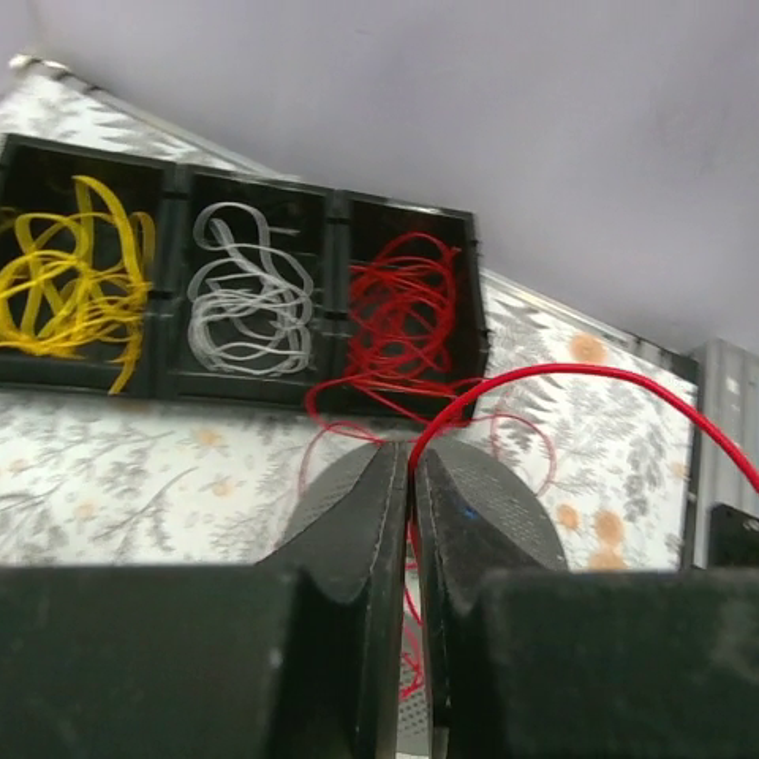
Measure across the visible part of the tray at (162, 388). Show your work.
Actual span ~ 17.9 cm
Opposite edges: (214, 401), (231, 173)
Span in the image = sqrt((231 - 214)**2 + (401 - 173)**2) = 229 px
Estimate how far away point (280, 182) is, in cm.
49.3
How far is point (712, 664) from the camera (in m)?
0.031
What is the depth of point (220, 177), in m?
0.476
